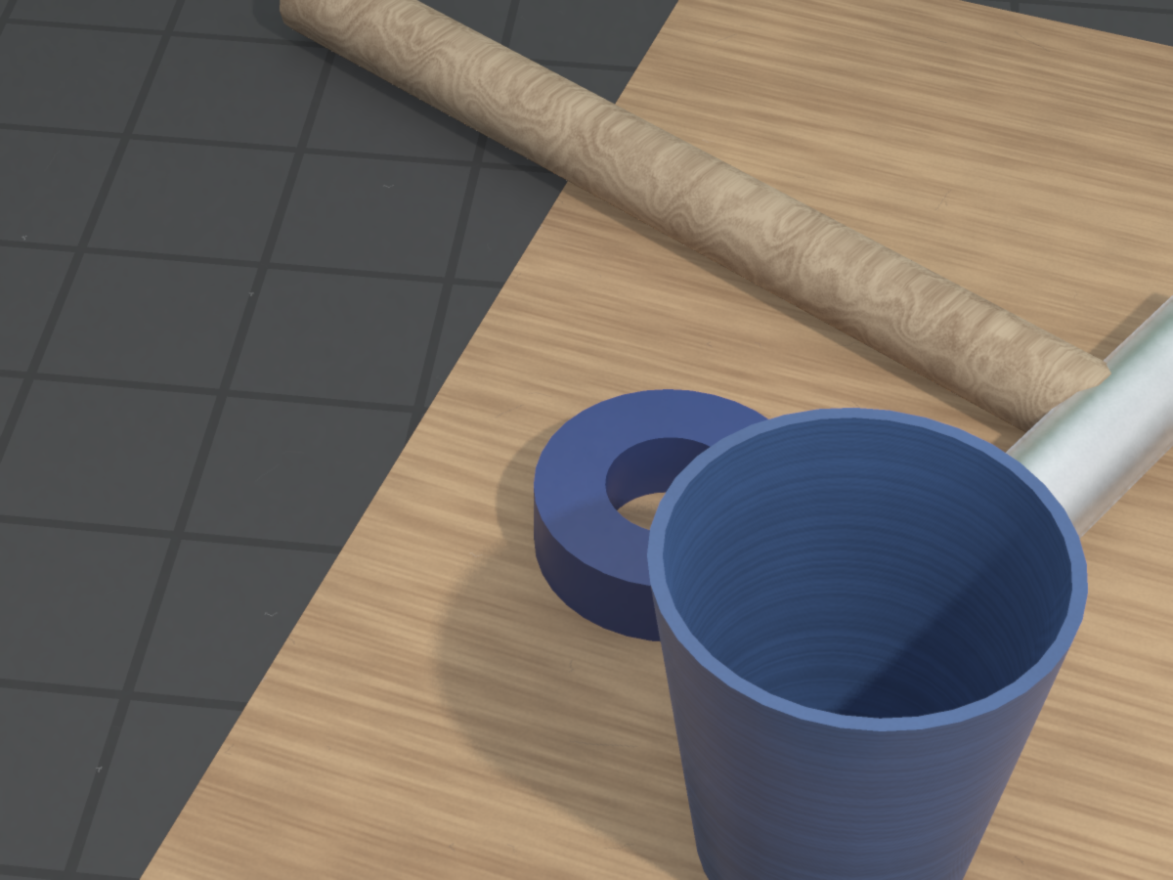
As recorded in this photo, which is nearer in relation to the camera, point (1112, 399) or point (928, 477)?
point (928, 477)

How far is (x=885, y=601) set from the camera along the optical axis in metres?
0.546

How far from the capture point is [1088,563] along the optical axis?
612 mm

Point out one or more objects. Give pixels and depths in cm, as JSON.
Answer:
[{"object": "cup", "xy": [856, 623], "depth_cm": 55.1}]

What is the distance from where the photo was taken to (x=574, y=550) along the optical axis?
588 mm

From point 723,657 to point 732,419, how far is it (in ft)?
0.303

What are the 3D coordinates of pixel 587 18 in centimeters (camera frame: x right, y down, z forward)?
(0.0, -12.8, 77.2)

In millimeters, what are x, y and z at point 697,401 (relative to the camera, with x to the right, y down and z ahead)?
(27, -9, 623)

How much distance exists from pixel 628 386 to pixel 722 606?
5.16 inches

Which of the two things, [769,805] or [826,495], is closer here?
[769,805]

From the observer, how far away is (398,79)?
730 millimetres

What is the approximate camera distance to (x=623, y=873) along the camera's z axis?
54.6 centimetres

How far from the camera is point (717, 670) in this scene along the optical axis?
1.546 feet

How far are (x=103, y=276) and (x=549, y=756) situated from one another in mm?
204

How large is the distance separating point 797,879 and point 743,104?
0.971 feet

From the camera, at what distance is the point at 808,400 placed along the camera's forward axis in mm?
652

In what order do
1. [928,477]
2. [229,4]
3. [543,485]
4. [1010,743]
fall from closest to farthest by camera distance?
[1010,743]
[928,477]
[543,485]
[229,4]

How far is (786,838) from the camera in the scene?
0.500 m
